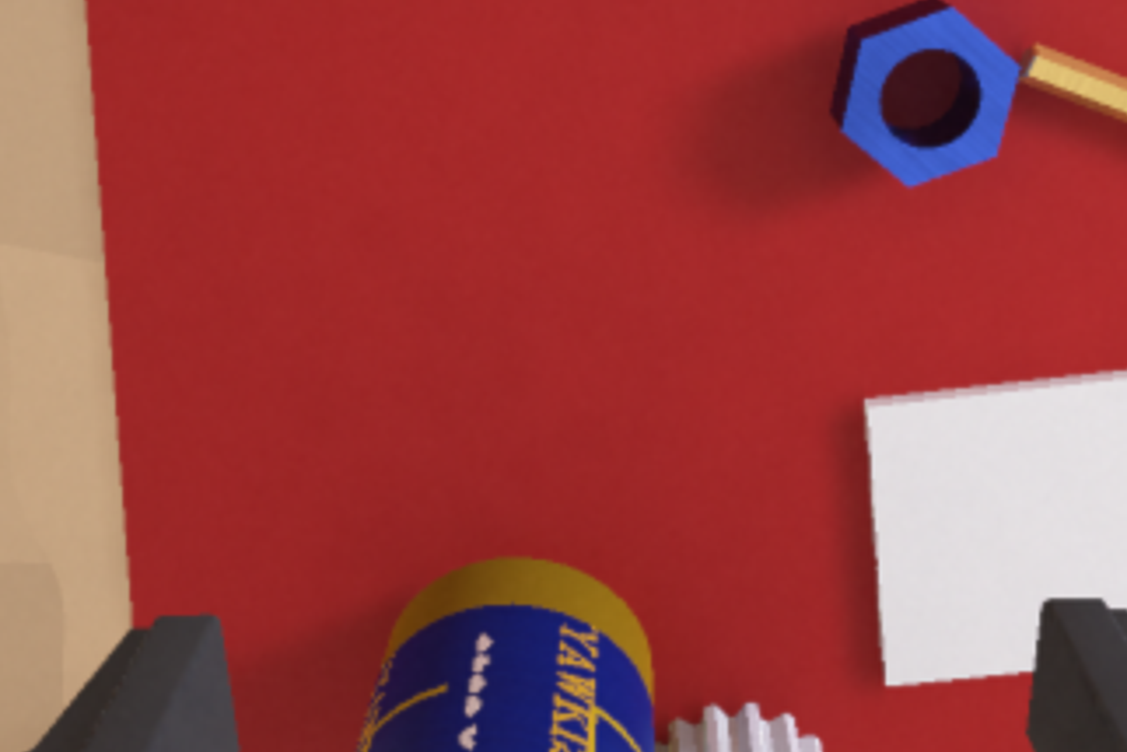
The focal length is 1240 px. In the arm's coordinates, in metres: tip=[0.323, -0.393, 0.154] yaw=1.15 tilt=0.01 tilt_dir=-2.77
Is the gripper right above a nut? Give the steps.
Nut: at (957, 124)
Spot straight below the gripper: (634, 235)
Offset right in the image ≈ 0.053 m
Offset up in the image ≈ 0.021 m
Image right, in the arm's axes = (cos(yaw), sin(yaw)) = (cos(1.15), sin(1.15)) = (0.408, 0.913)
Image up, in the arm's axes = (-sin(yaw), cos(yaw)) = (-0.913, 0.408)
Move = offset right × image right + offset up × image up = 0.053 × (0.408, 0.913) + 0.021 × (-0.913, 0.408) = (0.002, 0.057) m
Target = tip + move = (0.323, -0.393) + (0.002, 0.057) = (0.325, -0.336) m
Length of the move = √(0.002² + 0.057²) = 0.057 m
Lined up (within 0.02 m)? 0.057 ≥ 0.02, so no
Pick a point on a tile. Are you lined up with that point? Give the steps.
Tile: at (1034, 515)
Spot straight below the gripper: (634, 235)
Offset right in the image ≈ 0.075 m
Offset up in the image ≈ -0.056 m
Image right, in the arm's axes = (cos(yaw), sin(yaw)) = (cos(1.15), sin(1.15)) = (0.408, 0.913)
Image up, in the arm's axes = (-sin(yaw), cos(yaw)) = (-0.913, 0.408)
Move = offset right × image right + offset up × image up = 0.075 × (0.408, 0.913) + (-0.056) × (-0.913, 0.408) = (0.082, 0.046) m
Target = tip + move = (0.323, -0.393) + (0.082, 0.046) = (0.405, -0.347) m
Length of the move = √(0.082² + 0.046²) = 0.094 m
Lined up (within 0.02 m)? 0.094 ≥ 0.02, so no
